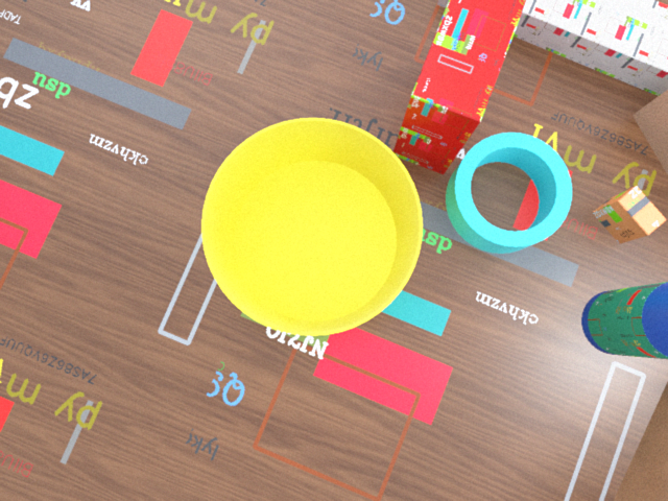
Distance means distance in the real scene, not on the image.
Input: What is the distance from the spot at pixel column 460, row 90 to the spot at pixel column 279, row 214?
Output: about 21.5 centimeters
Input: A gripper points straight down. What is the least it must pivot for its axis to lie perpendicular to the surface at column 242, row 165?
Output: about 85°
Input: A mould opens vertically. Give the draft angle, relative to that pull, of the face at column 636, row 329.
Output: about 0°
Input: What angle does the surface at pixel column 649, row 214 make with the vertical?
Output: about 90°
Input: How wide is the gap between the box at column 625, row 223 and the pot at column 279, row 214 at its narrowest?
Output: about 17.6 centimeters
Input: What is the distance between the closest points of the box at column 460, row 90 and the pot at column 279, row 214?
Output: about 2.2 centimeters
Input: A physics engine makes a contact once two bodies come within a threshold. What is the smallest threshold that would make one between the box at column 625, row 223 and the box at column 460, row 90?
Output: about 14.4 centimeters
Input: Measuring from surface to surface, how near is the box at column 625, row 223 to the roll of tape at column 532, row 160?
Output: about 3.7 centimeters
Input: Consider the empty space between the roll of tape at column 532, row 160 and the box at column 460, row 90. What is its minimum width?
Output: about 0.7 centimeters
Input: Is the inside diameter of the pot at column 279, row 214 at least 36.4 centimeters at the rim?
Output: no
